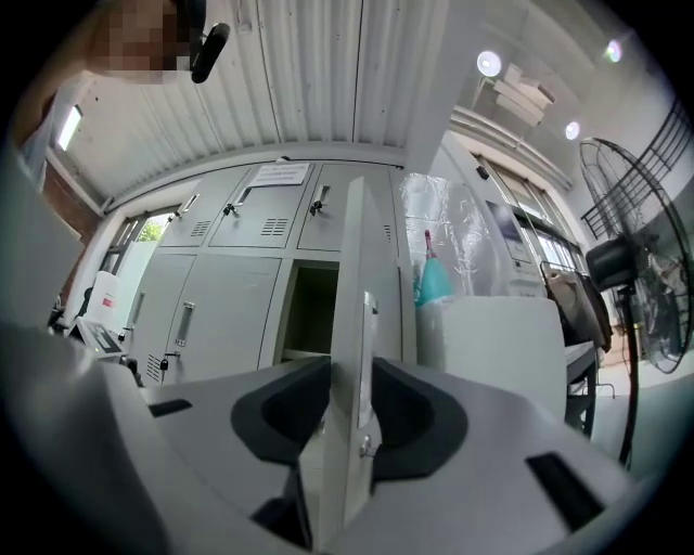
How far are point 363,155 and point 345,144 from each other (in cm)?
22.0

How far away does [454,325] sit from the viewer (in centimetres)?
28.3

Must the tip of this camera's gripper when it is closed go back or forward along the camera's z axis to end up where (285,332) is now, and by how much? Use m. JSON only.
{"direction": "forward", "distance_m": 0.236}

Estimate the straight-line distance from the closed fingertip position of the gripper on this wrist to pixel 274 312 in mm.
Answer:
272

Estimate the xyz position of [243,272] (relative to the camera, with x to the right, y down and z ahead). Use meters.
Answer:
(-0.265, -0.017, 0.363)

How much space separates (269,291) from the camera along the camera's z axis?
13.67 inches

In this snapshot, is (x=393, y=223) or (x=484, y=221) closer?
(x=393, y=223)

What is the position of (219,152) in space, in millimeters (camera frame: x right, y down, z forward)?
(-1471, -1428, 1262)

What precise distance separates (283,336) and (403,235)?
393 mm

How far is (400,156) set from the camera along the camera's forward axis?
4.094 feet

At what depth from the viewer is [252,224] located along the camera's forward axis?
427mm

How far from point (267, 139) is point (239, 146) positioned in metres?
0.351

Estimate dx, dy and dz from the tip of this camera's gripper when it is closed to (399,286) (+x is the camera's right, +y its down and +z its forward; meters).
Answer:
(0.119, -0.037, 0.261)

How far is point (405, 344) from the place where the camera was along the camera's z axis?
0.312m

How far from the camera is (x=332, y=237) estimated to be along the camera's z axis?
41.6cm

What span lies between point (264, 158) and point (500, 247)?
2.234m

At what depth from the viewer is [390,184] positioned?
526 mm

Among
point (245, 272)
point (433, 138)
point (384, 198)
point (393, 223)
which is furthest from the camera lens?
point (433, 138)

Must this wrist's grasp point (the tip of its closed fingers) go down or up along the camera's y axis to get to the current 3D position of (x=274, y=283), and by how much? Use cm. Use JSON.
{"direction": "up", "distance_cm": 4.4}

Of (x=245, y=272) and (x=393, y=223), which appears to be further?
(x=393, y=223)

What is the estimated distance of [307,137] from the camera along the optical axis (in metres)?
1.253

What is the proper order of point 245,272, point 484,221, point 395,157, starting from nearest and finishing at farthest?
point 245,272, point 484,221, point 395,157

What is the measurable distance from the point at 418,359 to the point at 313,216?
43.8cm

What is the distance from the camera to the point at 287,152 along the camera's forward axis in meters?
1.229

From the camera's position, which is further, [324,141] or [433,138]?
[324,141]

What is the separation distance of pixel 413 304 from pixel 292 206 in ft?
1.431

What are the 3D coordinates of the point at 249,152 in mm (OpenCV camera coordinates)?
(-994, -1254, 1222)
